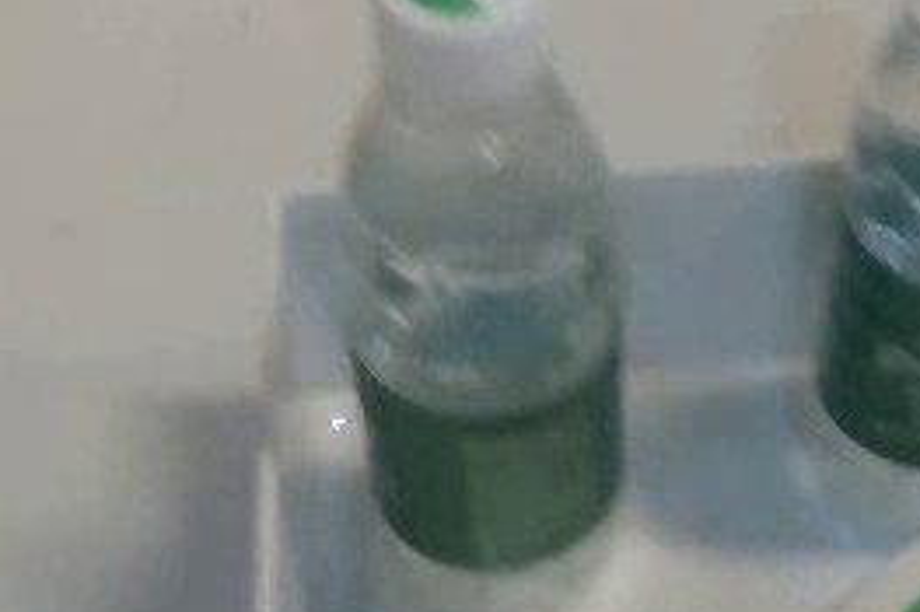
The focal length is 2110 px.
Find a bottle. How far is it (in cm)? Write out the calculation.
Position in the image: (487, 319)
Endpoints: (358, 281), (620, 281)
Span in pixels = 620 - 358 = 262 px
Actual span ≈ 5.3 cm
Depth = focal length · actual span / span in pixels = 2110 · 5.3 / 262 = 42.7 cm
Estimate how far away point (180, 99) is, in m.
0.63
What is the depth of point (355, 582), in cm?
52.6
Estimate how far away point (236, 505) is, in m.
0.54
